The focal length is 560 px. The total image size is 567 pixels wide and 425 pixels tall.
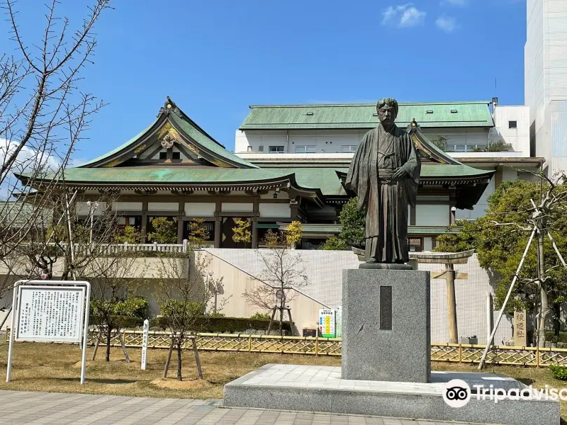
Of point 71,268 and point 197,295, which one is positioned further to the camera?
point 197,295

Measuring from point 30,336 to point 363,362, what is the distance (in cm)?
666

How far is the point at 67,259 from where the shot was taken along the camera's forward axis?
15.4 meters

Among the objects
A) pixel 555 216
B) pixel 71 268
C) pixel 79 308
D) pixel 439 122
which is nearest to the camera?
pixel 79 308

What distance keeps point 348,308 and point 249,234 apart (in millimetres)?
18937

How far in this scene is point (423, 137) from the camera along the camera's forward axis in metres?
33.8

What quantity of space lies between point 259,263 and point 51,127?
2065 cm

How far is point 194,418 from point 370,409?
2484 mm

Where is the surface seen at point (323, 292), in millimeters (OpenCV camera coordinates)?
(1755, 3494, 24487)

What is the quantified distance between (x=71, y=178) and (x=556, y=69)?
36346 millimetres

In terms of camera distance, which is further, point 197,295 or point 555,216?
point 197,295

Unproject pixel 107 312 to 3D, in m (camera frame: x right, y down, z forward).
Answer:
(-4.87, 2.76, 15.45)

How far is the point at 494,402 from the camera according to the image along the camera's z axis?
26.1ft

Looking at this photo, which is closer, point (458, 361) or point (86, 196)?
point (458, 361)

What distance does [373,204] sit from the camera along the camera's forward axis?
9760 millimetres

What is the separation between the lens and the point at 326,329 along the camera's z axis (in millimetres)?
21096

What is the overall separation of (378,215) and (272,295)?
1521cm

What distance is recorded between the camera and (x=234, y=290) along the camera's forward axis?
25091 mm

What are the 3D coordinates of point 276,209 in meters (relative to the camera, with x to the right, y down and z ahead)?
(-0.39, -0.17, 29.05)

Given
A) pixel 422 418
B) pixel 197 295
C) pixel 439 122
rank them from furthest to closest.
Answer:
pixel 439 122, pixel 197 295, pixel 422 418

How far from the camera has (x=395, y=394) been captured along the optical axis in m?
7.94

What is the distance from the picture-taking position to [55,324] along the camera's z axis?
1115 centimetres

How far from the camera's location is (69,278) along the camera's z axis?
2147cm
